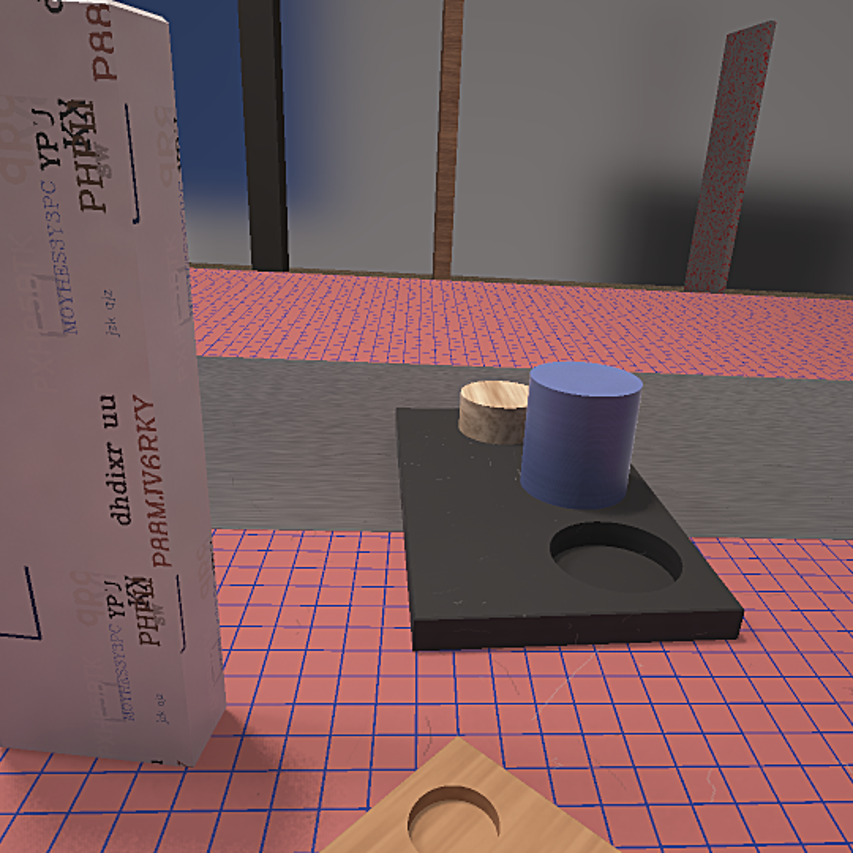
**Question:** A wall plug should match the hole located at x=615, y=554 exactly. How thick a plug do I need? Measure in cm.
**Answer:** about 4 cm

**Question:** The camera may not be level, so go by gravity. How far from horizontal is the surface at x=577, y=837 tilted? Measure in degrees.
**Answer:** about 0°

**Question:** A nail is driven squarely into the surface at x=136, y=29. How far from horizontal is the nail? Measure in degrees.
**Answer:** about 0°

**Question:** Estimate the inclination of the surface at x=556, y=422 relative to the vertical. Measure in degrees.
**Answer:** about 0°

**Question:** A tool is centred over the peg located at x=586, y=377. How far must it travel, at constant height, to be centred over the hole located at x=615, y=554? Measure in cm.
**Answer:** about 5 cm

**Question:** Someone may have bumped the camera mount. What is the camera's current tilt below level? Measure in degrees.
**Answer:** about 22°

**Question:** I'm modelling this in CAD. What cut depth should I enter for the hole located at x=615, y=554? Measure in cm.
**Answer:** about 1 cm

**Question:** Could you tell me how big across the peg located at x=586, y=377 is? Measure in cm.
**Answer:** about 4 cm

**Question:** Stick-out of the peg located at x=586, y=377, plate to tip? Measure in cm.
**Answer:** about 4 cm

